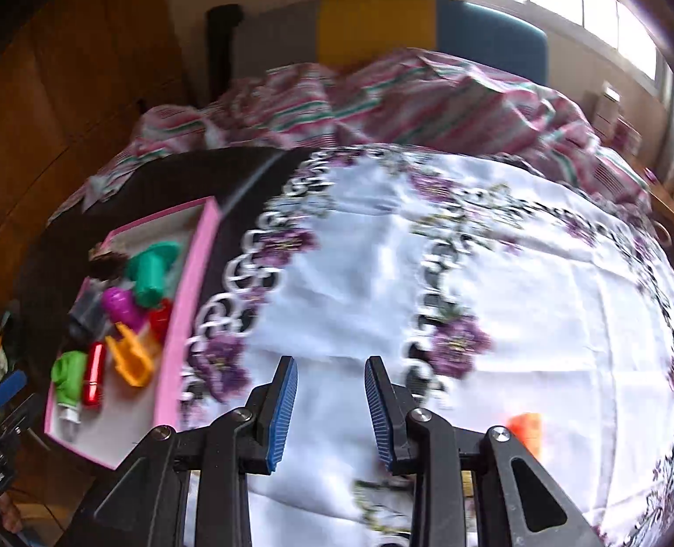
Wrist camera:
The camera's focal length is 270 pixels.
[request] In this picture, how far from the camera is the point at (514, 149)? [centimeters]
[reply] Somewhere near 37.6 cm.
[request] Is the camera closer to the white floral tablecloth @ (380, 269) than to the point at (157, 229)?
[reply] yes
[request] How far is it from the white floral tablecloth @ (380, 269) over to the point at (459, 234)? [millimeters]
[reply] Just about 105 mm.
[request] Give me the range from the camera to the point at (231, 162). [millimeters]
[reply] It's about 429 mm away.
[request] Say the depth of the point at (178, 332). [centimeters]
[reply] I'd estimate 19.4 cm.
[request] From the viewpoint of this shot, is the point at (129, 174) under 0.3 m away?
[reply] no
